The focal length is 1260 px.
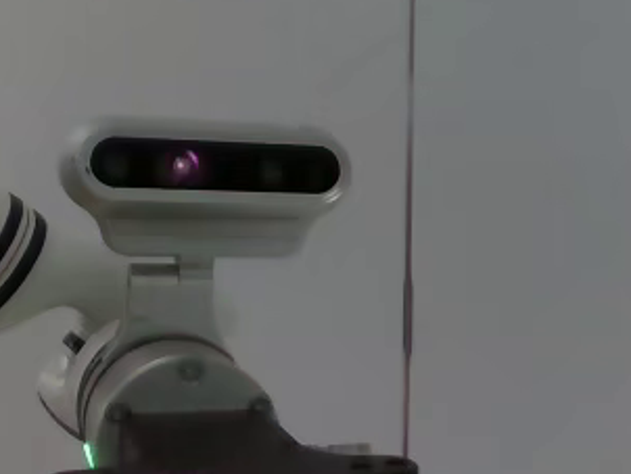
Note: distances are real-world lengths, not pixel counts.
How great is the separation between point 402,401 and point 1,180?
255 millimetres

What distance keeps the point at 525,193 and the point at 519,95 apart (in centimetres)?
5.7

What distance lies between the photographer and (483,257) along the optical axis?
0.731 meters

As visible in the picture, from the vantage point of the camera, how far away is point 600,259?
73.8 centimetres

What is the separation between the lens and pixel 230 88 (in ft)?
2.332

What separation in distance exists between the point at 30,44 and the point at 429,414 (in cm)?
30.4

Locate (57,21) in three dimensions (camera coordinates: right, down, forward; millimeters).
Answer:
(-139, -117, 703)

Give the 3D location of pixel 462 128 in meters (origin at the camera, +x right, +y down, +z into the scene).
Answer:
(0.085, -0.063, 0.724)

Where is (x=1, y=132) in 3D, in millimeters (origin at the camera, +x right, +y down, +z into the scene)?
(-169, -56, 702)

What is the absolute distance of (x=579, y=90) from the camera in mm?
730

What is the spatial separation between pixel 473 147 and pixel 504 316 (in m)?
0.101

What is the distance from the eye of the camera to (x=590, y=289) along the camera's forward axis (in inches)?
29.06

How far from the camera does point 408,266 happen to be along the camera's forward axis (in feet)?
2.388

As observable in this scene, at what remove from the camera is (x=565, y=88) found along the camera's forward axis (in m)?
0.729

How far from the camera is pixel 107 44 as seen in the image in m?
0.705

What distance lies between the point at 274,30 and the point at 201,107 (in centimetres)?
5.9

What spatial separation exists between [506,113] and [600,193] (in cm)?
7.4

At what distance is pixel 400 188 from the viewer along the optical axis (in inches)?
28.43
